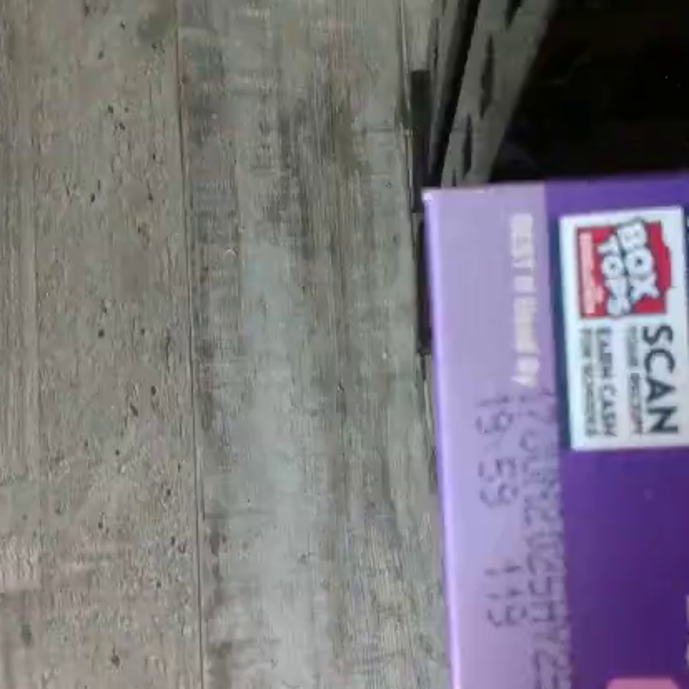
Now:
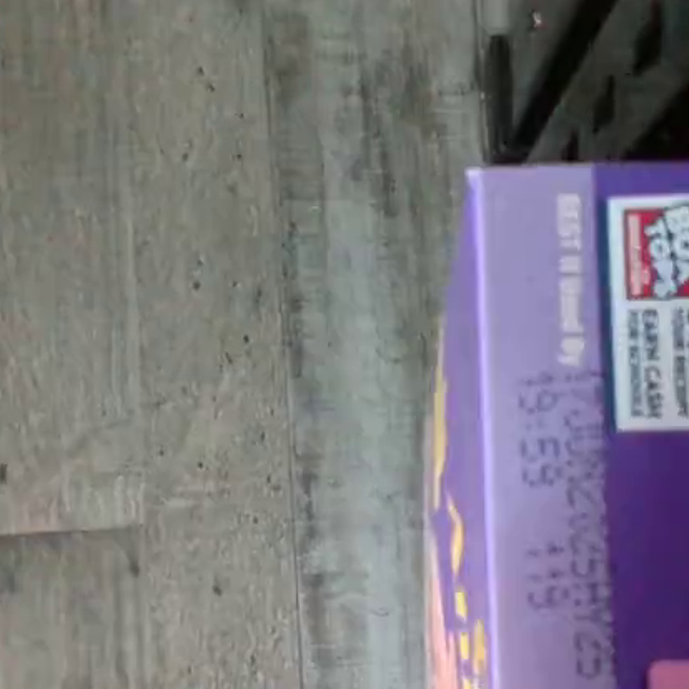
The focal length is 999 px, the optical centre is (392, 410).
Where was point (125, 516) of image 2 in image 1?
[19, 580]
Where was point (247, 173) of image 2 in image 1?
[158, 215]
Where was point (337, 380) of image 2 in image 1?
[249, 433]
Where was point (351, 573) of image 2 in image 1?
[261, 641]
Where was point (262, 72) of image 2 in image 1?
[174, 110]
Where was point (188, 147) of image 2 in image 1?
[96, 188]
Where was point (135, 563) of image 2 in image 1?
[28, 631]
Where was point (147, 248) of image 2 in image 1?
[49, 294]
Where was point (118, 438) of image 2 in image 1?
[14, 495]
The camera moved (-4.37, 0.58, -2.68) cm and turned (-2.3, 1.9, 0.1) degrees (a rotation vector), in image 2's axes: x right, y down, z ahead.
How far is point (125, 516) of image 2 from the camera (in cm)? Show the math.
Same point in image 1: (19, 580)
Lens distortion: small
With the camera's turn undone = (19, 580) rotated by (2.3, -1.9, -0.1) degrees = (-17, 542)
Parallax in x = -17 - 125 = -142 px
Pixels from centre = -17 - 392 = -409 px
Depth = (focal length · move right - pixels from centre · move ahead) / parallax = (999 · (-4.37) - (-409) · (-2.68)) / (-142) = (-4365.63 - 1096.12) / (-142) = -5461.75 / (-142) = 38.5 cm
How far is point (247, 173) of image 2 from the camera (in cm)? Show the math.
Same point in image 1: (158, 215)
Lens distortion: small
With the camera's turn undone = (158, 215) rotated by (2.3, -1.9, -0.1) degrees = (120, 172)
Parallax in x = 120 - 247 = -127 px
Pixels from centre = 120 - 392 = -272 px
Depth = (focal length · move right - pixels from centre · move ahead) / parallax = (999 · (-4.37) - (-272) · (-2.68)) / (-127) = (-4365.63 - 728.96) / (-127) = -5094.59 / (-127) = 40.1 cm
